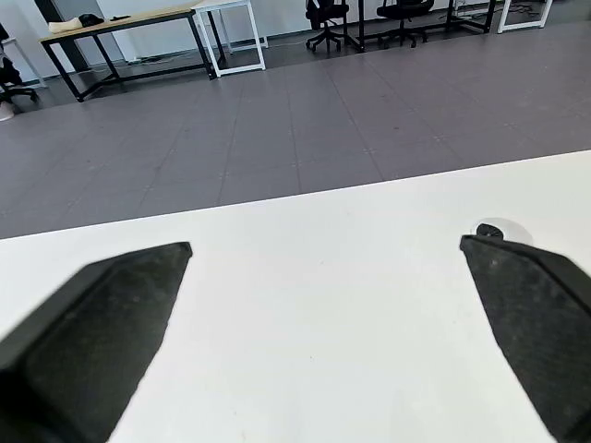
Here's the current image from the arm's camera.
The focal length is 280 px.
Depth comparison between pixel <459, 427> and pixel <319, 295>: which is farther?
It would be pixel <319, 295>.
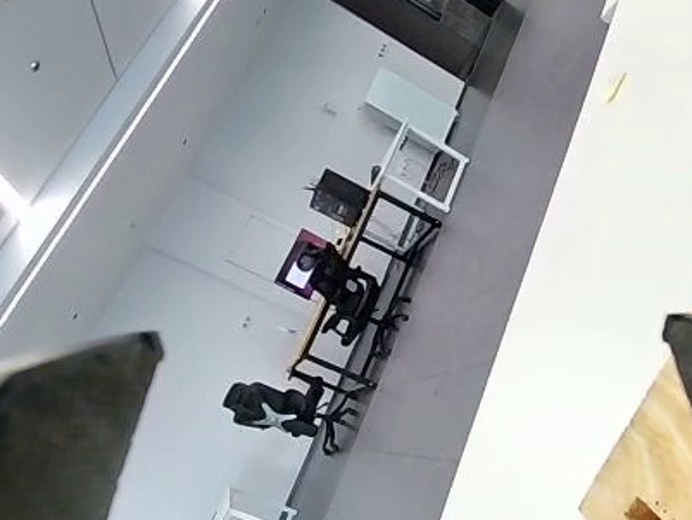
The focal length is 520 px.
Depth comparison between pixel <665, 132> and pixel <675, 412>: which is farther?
It would be pixel <665, 132>.
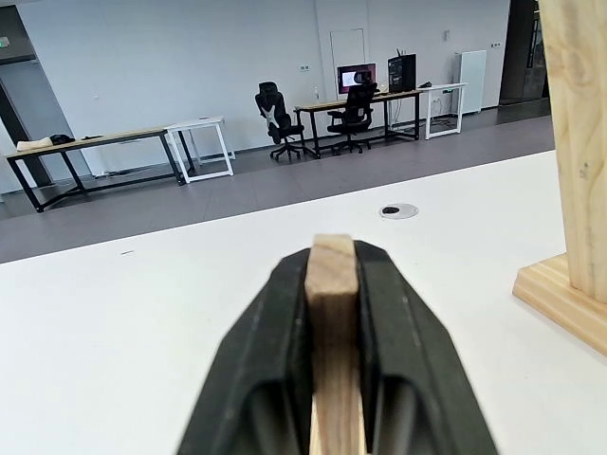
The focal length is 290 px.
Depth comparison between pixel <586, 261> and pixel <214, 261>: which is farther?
It would be pixel <214, 261>.
